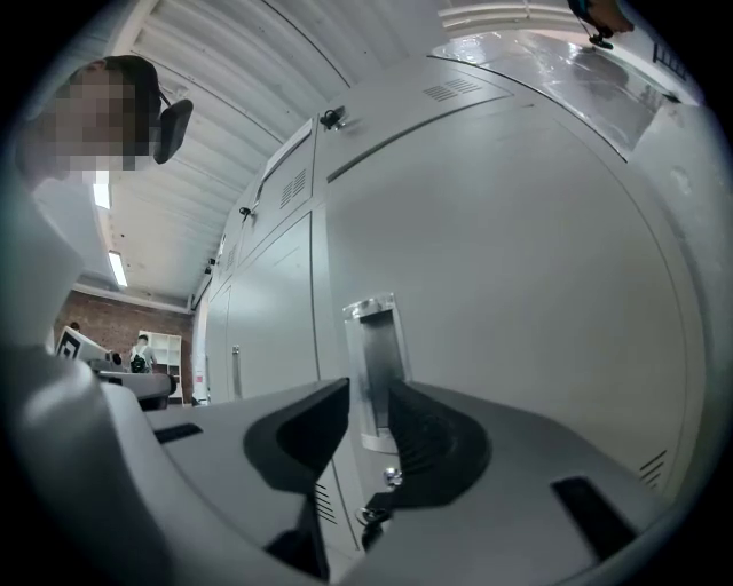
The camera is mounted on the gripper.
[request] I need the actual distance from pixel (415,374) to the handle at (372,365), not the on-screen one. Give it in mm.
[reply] Roughly 31 mm in a straight line.
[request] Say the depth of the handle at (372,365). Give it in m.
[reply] Around 0.122 m.
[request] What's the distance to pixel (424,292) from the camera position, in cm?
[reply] Close to 12.0 cm.
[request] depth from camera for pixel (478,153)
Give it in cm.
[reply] Looks like 10.6 cm.
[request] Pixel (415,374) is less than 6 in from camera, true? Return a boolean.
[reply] True
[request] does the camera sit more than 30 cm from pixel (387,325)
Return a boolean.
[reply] False
